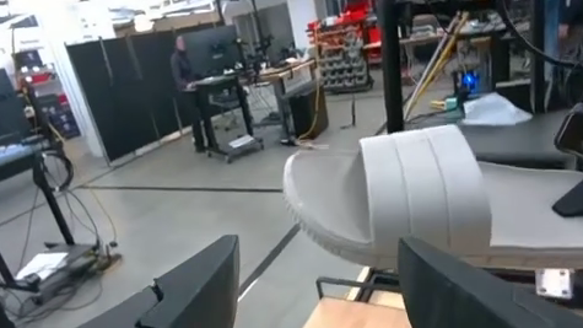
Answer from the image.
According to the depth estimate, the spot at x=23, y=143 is 2.54 m from the camera.
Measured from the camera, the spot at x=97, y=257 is 2.82 m away.
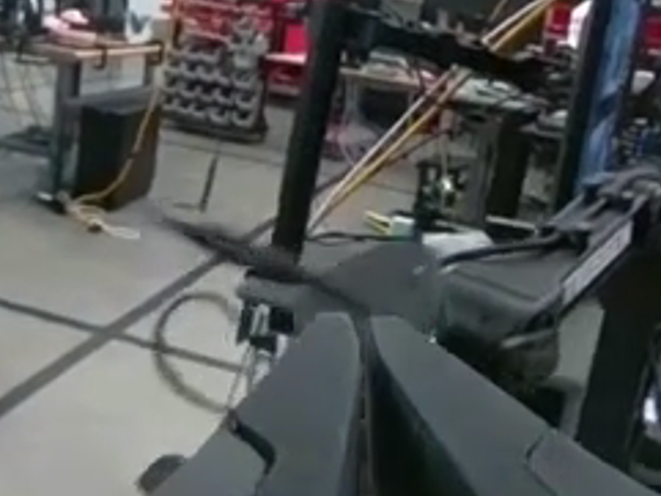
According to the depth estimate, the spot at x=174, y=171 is 5.33 m from the camera.
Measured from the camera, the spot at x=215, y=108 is 5.58 m away.
